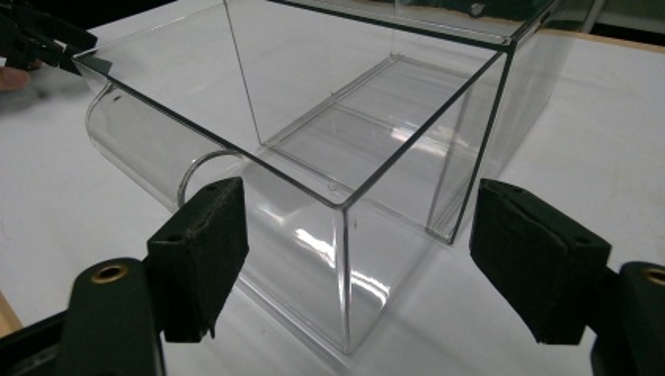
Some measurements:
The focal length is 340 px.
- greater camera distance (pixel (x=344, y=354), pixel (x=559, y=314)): Pixel (x=344, y=354).
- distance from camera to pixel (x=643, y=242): 183 millimetres.
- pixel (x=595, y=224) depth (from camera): 193 millimetres.
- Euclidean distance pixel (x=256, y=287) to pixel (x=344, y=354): 56 millimetres.
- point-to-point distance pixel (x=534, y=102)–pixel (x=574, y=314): 175 millimetres.
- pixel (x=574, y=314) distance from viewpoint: 71 millimetres.
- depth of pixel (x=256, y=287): 175 millimetres.
